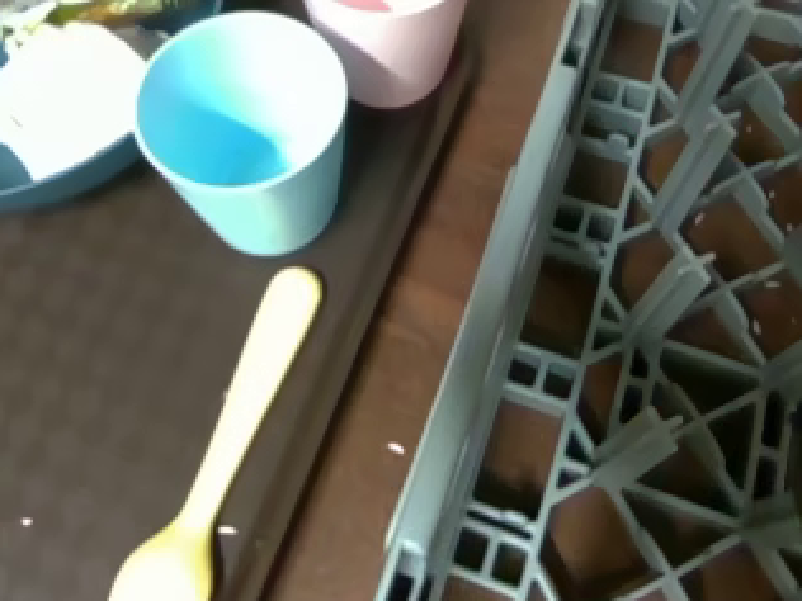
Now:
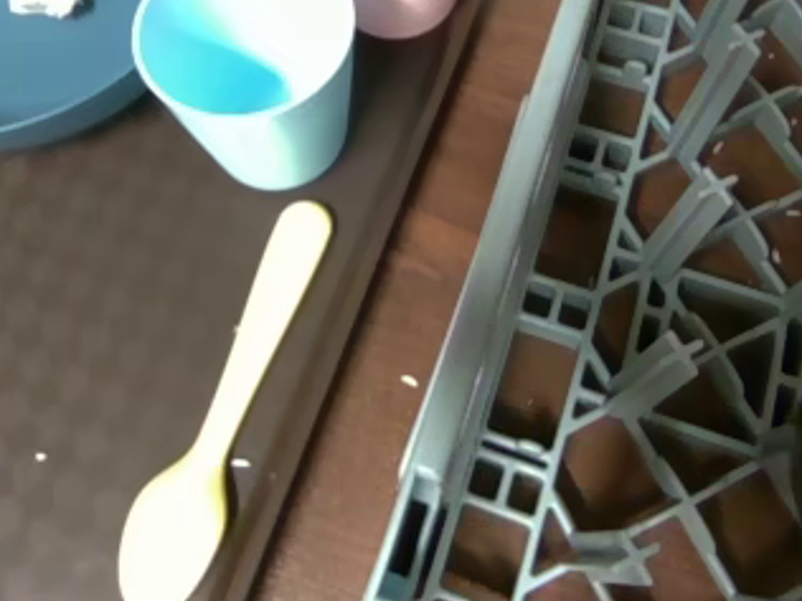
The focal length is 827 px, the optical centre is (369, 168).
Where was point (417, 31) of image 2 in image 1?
[407, 101]
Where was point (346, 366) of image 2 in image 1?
[334, 433]
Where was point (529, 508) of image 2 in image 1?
[513, 579]
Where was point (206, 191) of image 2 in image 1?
[199, 255]
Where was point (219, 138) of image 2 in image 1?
[213, 206]
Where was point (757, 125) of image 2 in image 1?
[736, 198]
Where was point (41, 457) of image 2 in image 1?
[28, 523]
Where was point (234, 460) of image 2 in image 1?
[221, 527]
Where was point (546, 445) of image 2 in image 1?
[531, 515]
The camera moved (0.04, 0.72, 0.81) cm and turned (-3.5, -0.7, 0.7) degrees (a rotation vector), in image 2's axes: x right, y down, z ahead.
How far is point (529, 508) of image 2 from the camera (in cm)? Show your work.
Same point in image 1: (513, 579)
Lens distortion: small
Corrected for the turn = (513, 579) rotated by (3.5, 0.7, -0.7) degrees = (524, 517)
Disparity in y = 517 - 508 = 9 px, too small to triangulate
Estimated depth ≈ 28.5 cm
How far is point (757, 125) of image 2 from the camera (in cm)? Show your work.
Same point in image 1: (736, 198)
Lens distortion: small
Corrected for the turn = (736, 198) rotated by (3.5, 0.7, -0.7) degrees = (748, 143)
Disparity in y = 143 - 125 = 18 px
Pixels from centre = 143 - 168 = -25 px
Depth = (focal length · move down - pixels from centre · move ahead) / disparity = (827 · 0.72 - (-25) · 0.81) / 18 = (595.44 - (-20.25)) / 18 = 615.69 / 18 = 34.2 cm
